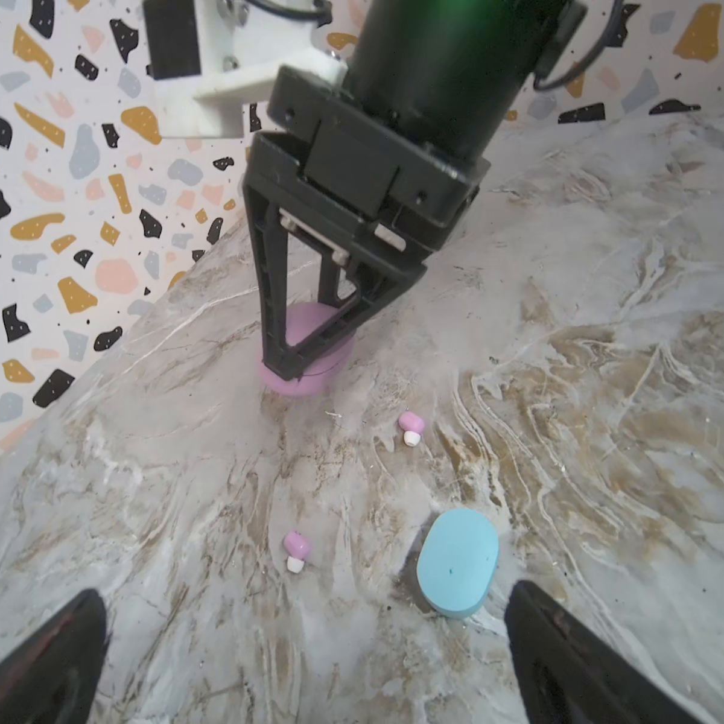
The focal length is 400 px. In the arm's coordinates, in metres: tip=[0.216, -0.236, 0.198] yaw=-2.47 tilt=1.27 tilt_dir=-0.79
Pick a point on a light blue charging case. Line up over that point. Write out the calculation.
Light blue charging case: pixel (458, 551)
Going straight down, the gripper lands: below the picture
Gap right in the picture ≈ 0.043 m
Gap up in the picture ≈ 0.072 m
Picture right, in the arm's axes = (cos(yaw), sin(yaw)) = (cos(-2.47), sin(-2.47)) = (-0.783, -0.622)
Picture up, in the arm's axes = (-sin(yaw), cos(yaw)) = (0.622, -0.783)
Move = gap right × picture right + gap up × picture up = 0.043 × (-0.783, -0.622) + 0.072 × (0.622, -0.783) = (0.011, -0.083) m
New position = tip + move = (0.216, -0.236) + (0.011, -0.083) = (0.227, -0.319) m
Length of the move = √(0.011² + (-0.083)²) = 0.084 m
Lined up before the move (within 0.02 m)? 0.084 ≥ 0.02, so no
